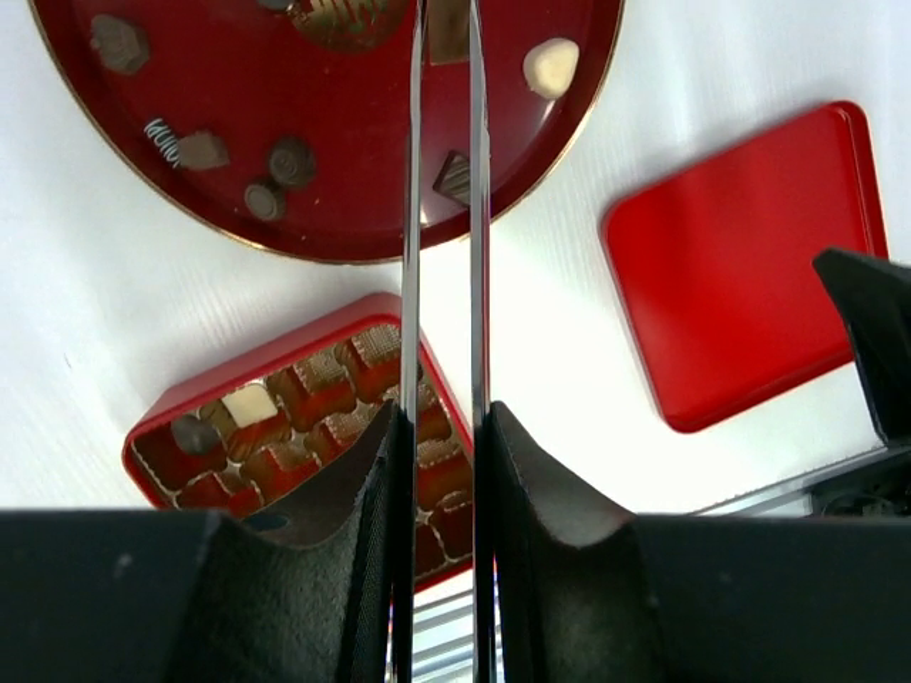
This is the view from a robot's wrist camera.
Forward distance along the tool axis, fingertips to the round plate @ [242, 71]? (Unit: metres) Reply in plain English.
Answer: Still 0.233 m.
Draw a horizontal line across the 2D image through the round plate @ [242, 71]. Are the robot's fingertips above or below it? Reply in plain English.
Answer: The robot's fingertips appear below the round plate @ [242, 71] in the 2D image.
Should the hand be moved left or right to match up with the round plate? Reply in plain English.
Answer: From what I can see, left.
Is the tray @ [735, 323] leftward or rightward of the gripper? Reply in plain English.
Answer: Easy: right.
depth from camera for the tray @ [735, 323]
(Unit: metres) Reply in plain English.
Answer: Looks like 0.398 m.
